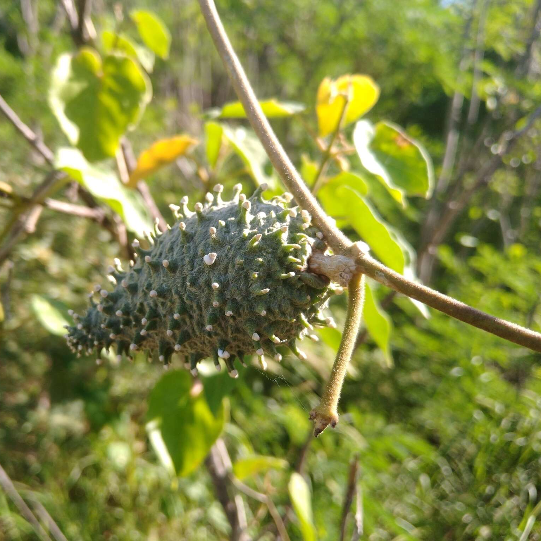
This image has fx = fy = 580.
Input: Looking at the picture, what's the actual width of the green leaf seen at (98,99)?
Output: 5.0 cm.
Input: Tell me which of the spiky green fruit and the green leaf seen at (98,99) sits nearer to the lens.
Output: The spiky green fruit.
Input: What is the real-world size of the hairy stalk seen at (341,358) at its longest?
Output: 4.5 cm.
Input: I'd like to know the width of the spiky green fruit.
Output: 5.6 cm.
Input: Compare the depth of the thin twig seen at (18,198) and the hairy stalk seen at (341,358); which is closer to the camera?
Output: The hairy stalk.
